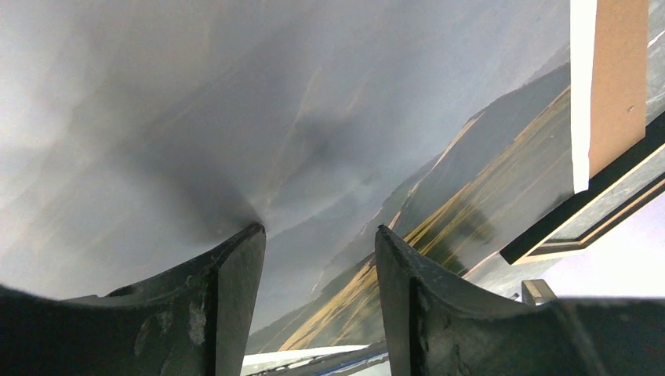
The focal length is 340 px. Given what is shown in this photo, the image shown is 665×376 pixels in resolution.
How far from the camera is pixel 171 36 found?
0.08 metres

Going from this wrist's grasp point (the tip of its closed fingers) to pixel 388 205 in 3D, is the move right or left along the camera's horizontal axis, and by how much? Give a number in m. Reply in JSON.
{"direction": "right", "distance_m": 0.038}

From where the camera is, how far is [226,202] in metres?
0.13

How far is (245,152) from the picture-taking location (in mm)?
117

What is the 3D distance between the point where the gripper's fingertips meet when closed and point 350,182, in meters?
0.03

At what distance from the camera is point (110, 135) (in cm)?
9.1

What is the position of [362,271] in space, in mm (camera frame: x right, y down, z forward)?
(22, 58, 242)

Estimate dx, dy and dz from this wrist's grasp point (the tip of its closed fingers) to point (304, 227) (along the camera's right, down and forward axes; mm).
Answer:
(-7, 1, 18)

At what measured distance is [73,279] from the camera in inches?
4.82

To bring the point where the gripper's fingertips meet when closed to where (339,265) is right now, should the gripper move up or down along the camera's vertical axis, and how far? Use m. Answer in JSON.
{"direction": "down", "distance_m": 0.031}

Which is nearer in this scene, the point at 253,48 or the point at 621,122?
the point at 253,48

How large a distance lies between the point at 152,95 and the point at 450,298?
0.09 m

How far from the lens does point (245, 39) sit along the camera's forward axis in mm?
89

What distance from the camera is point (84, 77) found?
78 millimetres

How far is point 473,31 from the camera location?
0.12 meters

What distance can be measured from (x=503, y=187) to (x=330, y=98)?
0.18 metres

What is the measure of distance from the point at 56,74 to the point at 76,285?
8.6 centimetres

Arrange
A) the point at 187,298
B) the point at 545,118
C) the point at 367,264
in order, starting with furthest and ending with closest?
the point at 367,264
the point at 545,118
the point at 187,298

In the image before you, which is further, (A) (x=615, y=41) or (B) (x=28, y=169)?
(A) (x=615, y=41)

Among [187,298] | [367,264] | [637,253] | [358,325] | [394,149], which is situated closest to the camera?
[187,298]

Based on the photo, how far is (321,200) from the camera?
0.516 ft

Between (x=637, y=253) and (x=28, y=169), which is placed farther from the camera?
(x=637, y=253)

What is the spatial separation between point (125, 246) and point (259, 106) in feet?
0.24

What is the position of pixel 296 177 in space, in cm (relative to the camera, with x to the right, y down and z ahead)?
(-1.4, -0.5, 13.8)

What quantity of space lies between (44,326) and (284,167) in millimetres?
95

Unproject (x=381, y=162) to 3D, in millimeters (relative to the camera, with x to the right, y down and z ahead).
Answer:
(23, -13, 159)

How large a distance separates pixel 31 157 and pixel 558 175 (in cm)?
33.6
